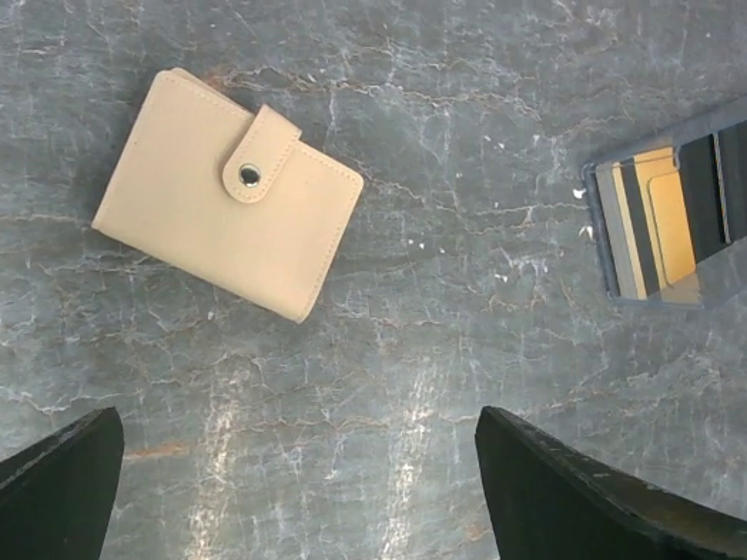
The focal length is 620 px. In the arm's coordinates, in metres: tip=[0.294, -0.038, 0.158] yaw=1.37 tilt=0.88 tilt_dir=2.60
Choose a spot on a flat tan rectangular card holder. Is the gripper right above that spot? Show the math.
Flat tan rectangular card holder: at (227, 193)
Going straight down, the gripper lands at: (177, 365)
Gap right in the picture ≈ 0.019 m
Gap up in the picture ≈ 0.077 m
Picture right, in the arm's axes = (cos(yaw), sin(yaw)) = (cos(1.37), sin(1.37)) = (0.199, 0.980)
Picture up, in the arm's axes = (-sin(yaw), cos(yaw)) = (-0.980, 0.199)
Move = gap right × picture right + gap up × picture up = 0.019 × (0.199, 0.980) + 0.077 × (-0.980, 0.199) = (-0.072, 0.034) m
Goal = tip + move = (0.294, -0.038) + (-0.072, 0.034) = (0.222, -0.004) m
Distance to move = √((-0.072)² + 0.034²) = 0.080 m
Lined up (within 0.02 m)? 0.080 ≥ 0.02, so no
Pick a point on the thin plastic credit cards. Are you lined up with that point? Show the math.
Thin plastic credit cards: at (677, 207)
Going straight down, the gripper lands at: (177, 365)
Gap right in the picture ≈ 0.310 m
Gap up in the picture ≈ 0.090 m
Picture right, in the arm's axes = (cos(yaw), sin(yaw)) = (cos(1.37), sin(1.37)) = (0.199, 0.980)
Picture up, in the arm's axes = (-sin(yaw), cos(yaw)) = (-0.980, 0.199)
Move = gap right × picture right + gap up × picture up = 0.310 × (0.199, 0.980) + 0.090 × (-0.980, 0.199) = (-0.027, 0.322) m
Goal = tip + move = (0.294, -0.038) + (-0.027, 0.322) = (0.267, 0.284) m
Distance to move = √((-0.027)² + 0.322²) = 0.323 m
Lined up (within 0.02 m)? 0.323 ≥ 0.02, so no
